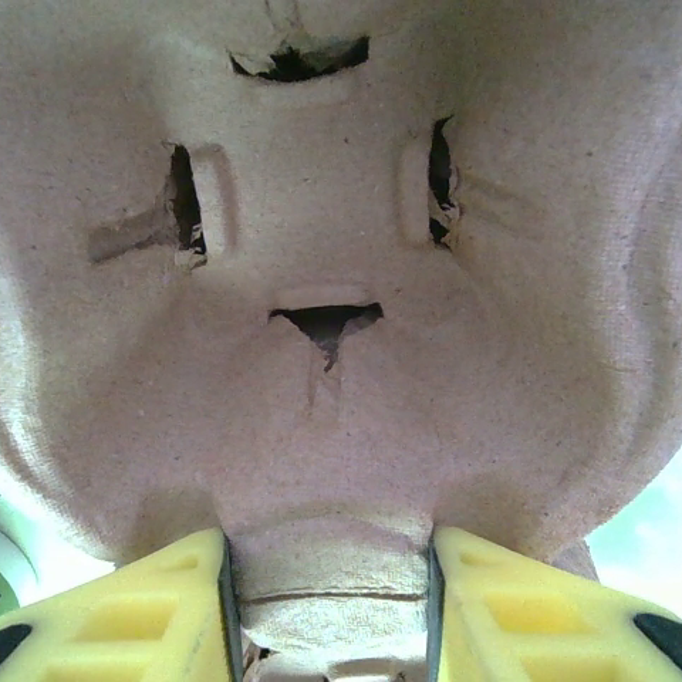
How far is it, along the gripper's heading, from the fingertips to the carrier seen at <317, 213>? 2.8 centimeters
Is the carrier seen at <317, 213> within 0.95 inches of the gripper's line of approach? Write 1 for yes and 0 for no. 0
